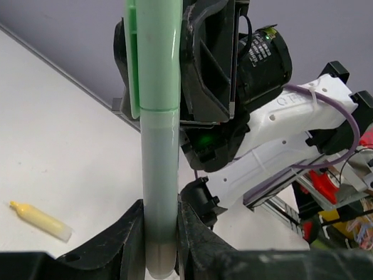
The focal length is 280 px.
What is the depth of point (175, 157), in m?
0.101
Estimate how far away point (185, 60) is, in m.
0.094
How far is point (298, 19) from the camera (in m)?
0.592
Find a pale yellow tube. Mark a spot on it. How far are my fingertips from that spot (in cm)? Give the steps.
Where the fingertips would meet: at (162, 205), depth ≈ 14.9 cm
Pale yellow tube: at (40, 221), depth ≈ 43.5 cm
Forward = object depth − fingertip depth = 43.5 − 14.9 = 28.6 cm
Right of the fingertips ≈ -20.2 cm
Down from the fingertips ≈ 5.6 cm
Straight-line distance = √(forward² + right² + down²) = √(28.6² + (-20.2)² + 5.6²) = 35.5 cm
